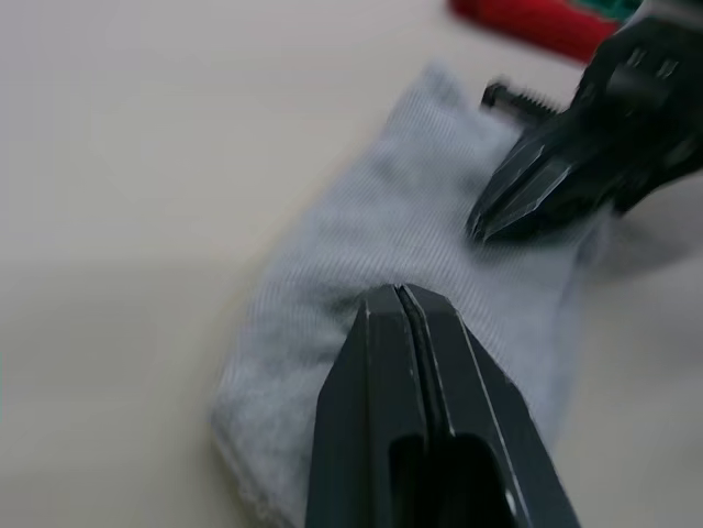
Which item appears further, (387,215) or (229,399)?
(387,215)

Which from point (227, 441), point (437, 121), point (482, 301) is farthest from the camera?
point (437, 121)

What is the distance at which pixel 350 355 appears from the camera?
68 millimetres

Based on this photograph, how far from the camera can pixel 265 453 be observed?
7.3cm

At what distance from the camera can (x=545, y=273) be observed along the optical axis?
0.130 m

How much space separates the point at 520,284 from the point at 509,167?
0.128 feet

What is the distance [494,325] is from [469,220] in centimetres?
4.0

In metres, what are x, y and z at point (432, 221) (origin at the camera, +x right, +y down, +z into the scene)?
(0.025, -0.013, 0.131)

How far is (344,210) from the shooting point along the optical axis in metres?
0.122

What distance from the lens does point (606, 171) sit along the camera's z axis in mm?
146

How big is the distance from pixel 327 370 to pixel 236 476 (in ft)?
0.083

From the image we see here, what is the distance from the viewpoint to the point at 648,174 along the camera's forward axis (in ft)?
0.526

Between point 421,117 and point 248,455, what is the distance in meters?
0.131

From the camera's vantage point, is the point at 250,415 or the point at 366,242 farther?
the point at 366,242

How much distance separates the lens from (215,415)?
0.078 m

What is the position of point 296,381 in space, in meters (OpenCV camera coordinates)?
(-0.011, 0.023, 0.084)

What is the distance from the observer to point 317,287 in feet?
0.332

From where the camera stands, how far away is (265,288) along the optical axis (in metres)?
0.101

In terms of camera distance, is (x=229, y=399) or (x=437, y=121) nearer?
(x=229, y=399)

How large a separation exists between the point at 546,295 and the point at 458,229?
3.2 centimetres

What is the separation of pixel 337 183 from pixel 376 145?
2.8cm

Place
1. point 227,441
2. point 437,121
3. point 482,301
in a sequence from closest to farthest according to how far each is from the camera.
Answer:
point 227,441 → point 482,301 → point 437,121

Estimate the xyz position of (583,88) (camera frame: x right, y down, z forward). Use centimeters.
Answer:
(8.8, -6.6, 16.1)
